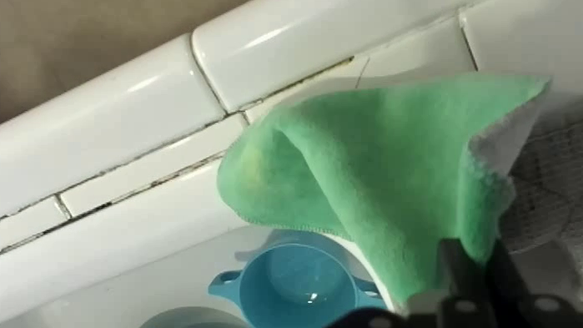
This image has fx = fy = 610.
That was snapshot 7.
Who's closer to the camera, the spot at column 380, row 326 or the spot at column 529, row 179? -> the spot at column 380, row 326
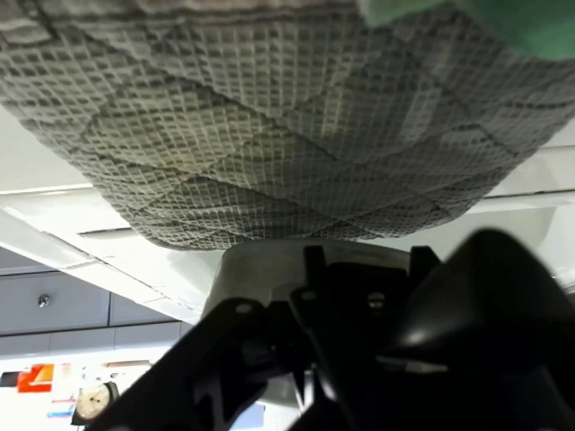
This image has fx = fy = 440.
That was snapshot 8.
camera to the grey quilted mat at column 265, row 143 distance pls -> approximately 160 mm
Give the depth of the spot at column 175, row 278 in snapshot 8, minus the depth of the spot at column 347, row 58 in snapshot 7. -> 99 mm
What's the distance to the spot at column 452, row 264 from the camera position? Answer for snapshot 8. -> approximately 101 mm
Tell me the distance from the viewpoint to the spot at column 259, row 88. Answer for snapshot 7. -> approximately 301 mm
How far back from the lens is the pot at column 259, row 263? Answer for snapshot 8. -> approximately 199 mm
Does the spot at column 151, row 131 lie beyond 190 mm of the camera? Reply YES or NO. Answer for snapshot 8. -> NO
